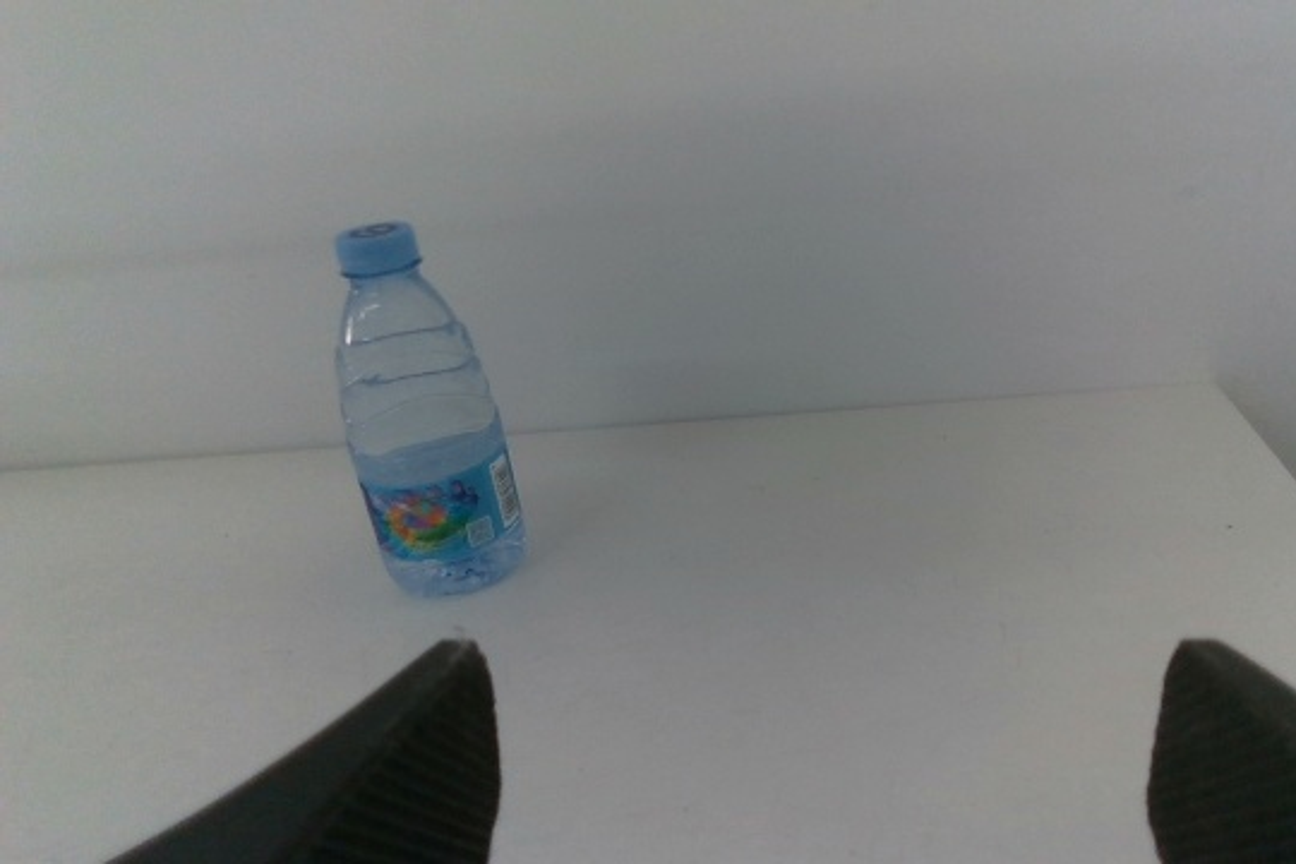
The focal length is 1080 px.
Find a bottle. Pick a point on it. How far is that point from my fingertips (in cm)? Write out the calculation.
Where the fingertips would meet: pixel (818, 730), depth ≈ 11.9 cm
Bottle: pixel (418, 406), depth ≈ 47.3 cm
Ahead = object depth - fingertip depth = 47.3 - 11.9 = 35.4 cm
Right of the fingertips ≈ -15.2 cm
Down from the fingertips ≈ -4.6 cm
Straight-line distance = √(ahead² + right² + down²) = √(35.4² + (-15.2)² + (-4.6)²) = 38.8 cm
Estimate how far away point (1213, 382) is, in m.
0.64
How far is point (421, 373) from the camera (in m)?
0.47
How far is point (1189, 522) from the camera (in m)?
0.51
